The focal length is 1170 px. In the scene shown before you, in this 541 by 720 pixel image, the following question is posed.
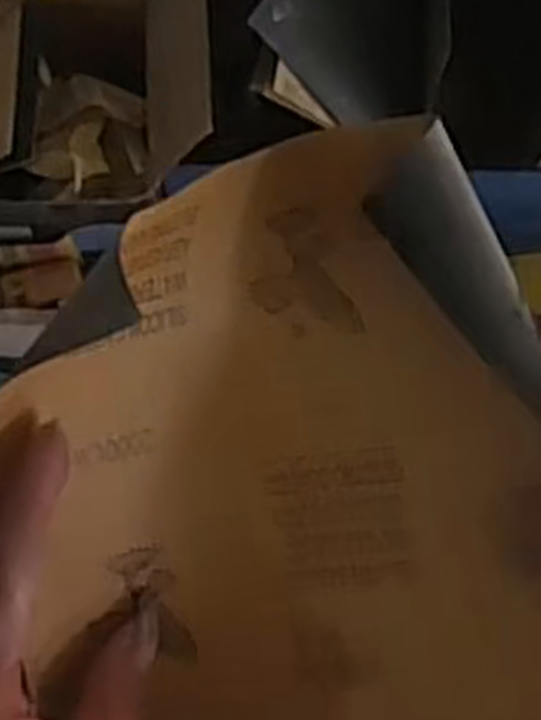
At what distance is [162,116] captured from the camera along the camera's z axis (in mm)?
711

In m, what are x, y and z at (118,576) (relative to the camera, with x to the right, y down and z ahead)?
(-0.050, 0.071, 0.384)

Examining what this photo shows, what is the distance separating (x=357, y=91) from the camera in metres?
0.654

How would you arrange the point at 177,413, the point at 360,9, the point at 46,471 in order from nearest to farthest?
1. the point at 46,471
2. the point at 177,413
3. the point at 360,9

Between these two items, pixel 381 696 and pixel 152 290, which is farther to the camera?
pixel 381 696

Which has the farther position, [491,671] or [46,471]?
[491,671]

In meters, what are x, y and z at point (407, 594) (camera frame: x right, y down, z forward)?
(0.048, 0.081, 0.403)

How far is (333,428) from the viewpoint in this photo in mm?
397

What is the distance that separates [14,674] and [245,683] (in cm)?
9.6

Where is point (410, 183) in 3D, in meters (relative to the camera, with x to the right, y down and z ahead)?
(0.042, -0.053, 0.354)

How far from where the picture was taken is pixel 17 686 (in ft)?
1.129

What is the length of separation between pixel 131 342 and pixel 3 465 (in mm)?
55

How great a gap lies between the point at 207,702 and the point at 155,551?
60 mm

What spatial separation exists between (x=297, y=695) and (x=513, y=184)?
417 millimetres

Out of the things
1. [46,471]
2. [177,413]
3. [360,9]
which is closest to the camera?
[46,471]

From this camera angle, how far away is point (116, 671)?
14.42 inches

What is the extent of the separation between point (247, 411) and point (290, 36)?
0.979 feet

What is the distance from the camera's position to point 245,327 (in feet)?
1.266

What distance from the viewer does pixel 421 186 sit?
354 millimetres

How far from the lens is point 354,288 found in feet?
1.301

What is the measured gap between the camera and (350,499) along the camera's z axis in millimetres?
401

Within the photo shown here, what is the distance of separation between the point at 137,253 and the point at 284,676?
0.523ft

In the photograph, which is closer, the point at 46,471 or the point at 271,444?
the point at 46,471
